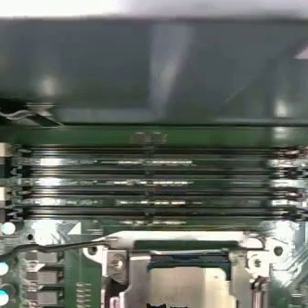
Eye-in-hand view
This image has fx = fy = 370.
Input: Determine whether the case wall at (147, 66) is positioned farther from the camera than point (47, 284). Return a boolean.
Output: false
Input: At what distance from the camera does point (275, 179) appear? Tell me briefly.
Output: Looking through the camera, point (275, 179) is about 18.5 cm away.
Input: The case wall at (147, 66) from point (47, 284), distance? Use a full sentence.
Output: Going straight from the case wall at (147, 66) to point (47, 284) covers 13.0 cm.
Input: which of point (205, 260) and point (56, 84) does the camera see from farther away
Use a full sentence.
Output: Of point (205, 260) and point (56, 84), the one sitting further away is point (205, 260).
Input: How far away from the viewer does point (28, 262) sit? Tell me briefly.
Output: The camera's distance to point (28, 262) comes out to 18.4 cm.
